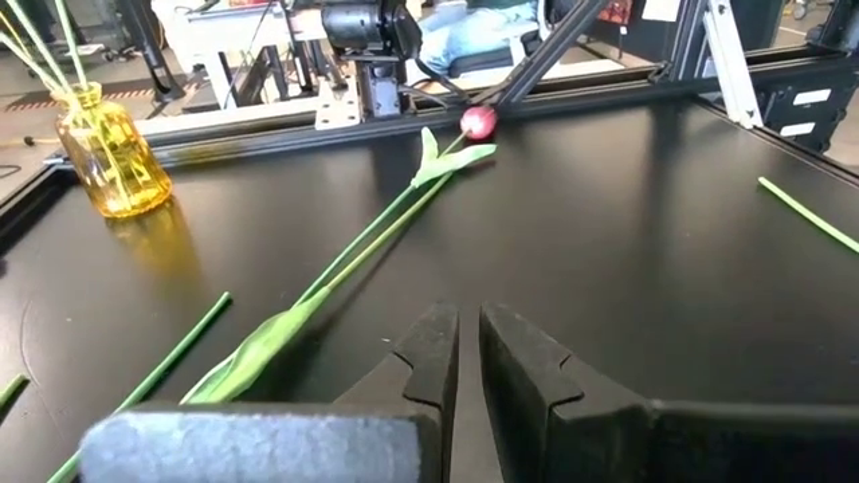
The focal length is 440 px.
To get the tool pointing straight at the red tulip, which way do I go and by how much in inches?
right 1.5, up 0.9
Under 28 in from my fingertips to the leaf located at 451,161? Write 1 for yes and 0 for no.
1
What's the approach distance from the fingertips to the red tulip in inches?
14.9
